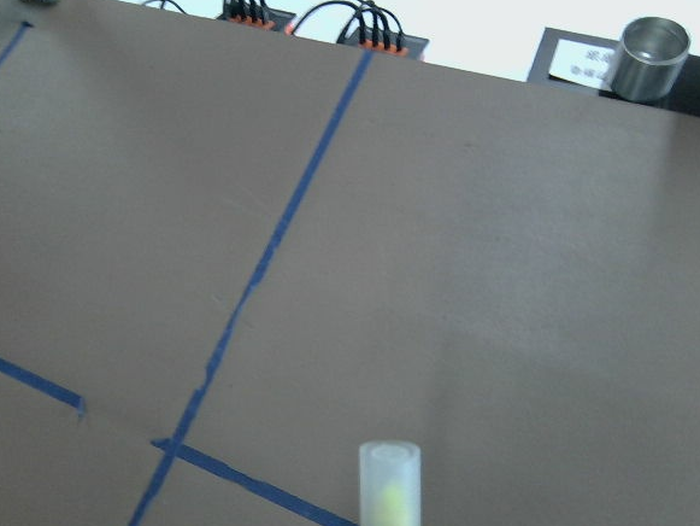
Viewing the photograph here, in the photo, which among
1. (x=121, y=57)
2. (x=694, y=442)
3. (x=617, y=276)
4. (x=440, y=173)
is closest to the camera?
(x=694, y=442)

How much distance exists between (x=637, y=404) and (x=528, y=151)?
219 millimetres

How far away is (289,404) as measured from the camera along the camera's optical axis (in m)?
0.416

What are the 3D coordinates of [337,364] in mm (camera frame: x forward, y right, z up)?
(424, -9, -78)

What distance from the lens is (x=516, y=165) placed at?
474 mm

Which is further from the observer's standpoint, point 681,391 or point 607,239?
point 607,239

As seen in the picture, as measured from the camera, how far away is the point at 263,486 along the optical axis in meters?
0.395

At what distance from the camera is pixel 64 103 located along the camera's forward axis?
57.9 centimetres

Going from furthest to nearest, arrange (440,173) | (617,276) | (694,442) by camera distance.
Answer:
(440,173), (617,276), (694,442)

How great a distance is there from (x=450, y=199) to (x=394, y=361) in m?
0.146

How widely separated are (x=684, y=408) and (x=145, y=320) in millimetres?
410

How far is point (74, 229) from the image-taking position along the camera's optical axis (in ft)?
1.674

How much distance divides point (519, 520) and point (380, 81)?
389 millimetres

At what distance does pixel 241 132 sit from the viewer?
53.1cm

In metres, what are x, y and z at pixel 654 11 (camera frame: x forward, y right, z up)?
(0.646, 0.349, 0.288)

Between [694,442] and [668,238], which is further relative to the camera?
[668,238]

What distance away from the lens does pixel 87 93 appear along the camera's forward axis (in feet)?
1.903

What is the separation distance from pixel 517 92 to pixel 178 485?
431 mm

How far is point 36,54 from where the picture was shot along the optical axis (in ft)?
2.018

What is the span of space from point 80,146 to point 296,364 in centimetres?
32.3

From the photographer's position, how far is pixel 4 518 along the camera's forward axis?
16.10 inches

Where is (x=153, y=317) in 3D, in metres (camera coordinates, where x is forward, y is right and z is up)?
(0.462, -0.164, -0.046)

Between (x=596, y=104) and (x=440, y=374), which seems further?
(x=596, y=104)
